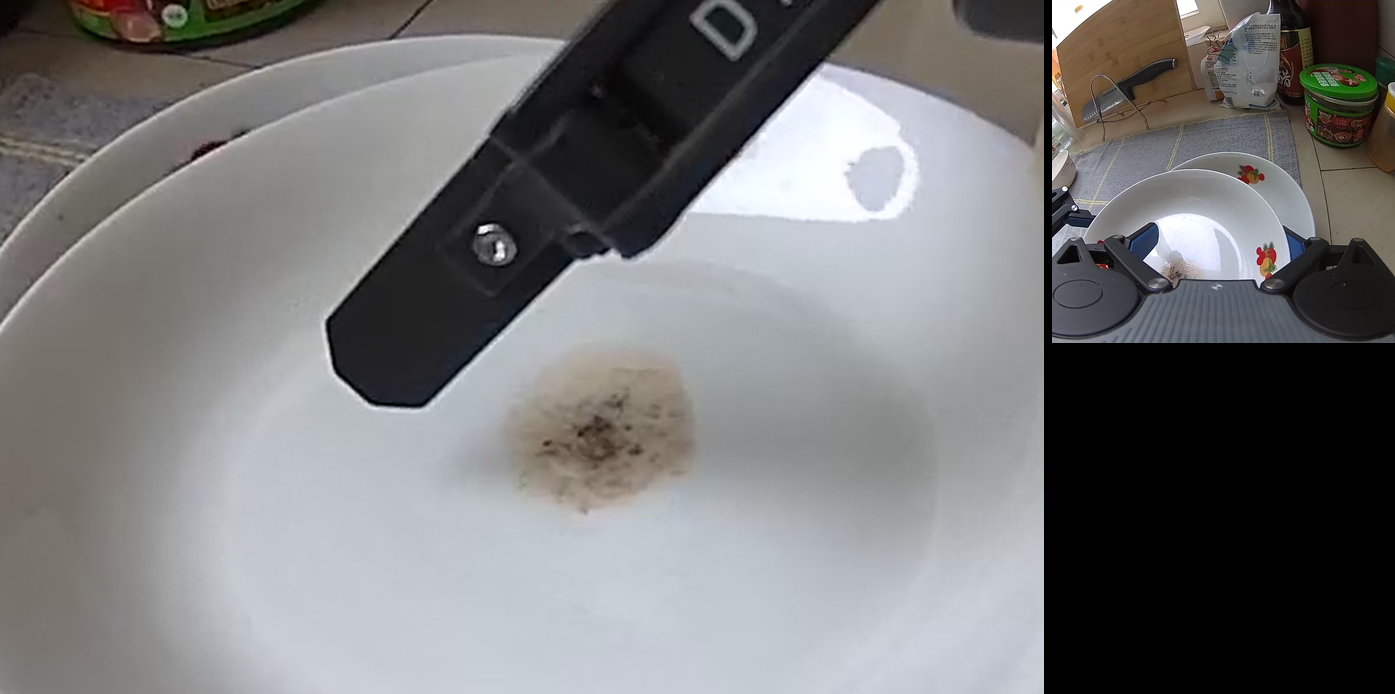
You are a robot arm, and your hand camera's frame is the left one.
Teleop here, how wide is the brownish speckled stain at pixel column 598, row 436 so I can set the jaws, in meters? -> roughly 0.027 meters
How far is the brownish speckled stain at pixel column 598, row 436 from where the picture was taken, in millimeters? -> roughly 172 millimeters
